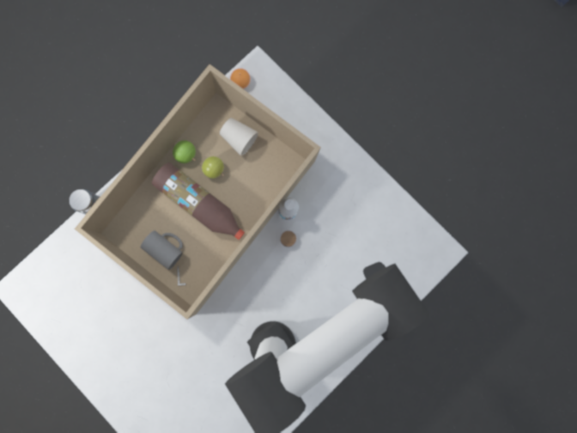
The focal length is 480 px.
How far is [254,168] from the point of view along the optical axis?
151.1 centimetres

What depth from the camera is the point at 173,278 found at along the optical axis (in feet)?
4.778

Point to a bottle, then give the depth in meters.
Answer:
(196,200), 1.401 meters

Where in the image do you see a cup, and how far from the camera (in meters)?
[239,136], 1.436 meters

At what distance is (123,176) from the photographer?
1.322 meters

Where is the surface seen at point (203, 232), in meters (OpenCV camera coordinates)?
(-0.262, 0.049, 1.478)

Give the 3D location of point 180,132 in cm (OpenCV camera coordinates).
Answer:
(-33.8, -26.2, 149.3)

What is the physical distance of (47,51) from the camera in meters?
2.168

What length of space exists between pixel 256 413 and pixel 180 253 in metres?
0.703

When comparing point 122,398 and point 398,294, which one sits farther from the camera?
point 122,398

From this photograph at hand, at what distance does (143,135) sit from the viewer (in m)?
2.140

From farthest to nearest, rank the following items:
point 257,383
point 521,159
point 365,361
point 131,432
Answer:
1. point 521,159
2. point 365,361
3. point 131,432
4. point 257,383

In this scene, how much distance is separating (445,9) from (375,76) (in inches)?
18.27

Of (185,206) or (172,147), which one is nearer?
(185,206)

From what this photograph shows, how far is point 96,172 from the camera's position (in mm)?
2108

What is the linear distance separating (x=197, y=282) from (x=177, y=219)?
20.3 centimetres

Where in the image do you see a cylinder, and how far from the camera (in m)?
(288, 238), 1.460 m

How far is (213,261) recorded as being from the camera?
1469 mm

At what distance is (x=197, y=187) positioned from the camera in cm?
142.1

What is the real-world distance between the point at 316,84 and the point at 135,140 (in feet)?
2.817
